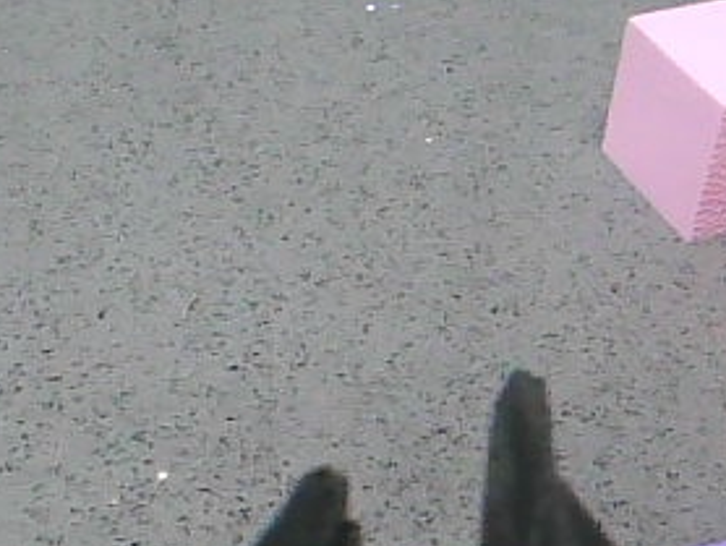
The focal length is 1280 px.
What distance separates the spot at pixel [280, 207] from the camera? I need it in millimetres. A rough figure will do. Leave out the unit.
463
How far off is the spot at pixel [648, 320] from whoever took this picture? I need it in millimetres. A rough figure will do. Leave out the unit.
425
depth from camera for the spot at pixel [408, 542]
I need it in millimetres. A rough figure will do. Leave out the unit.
352
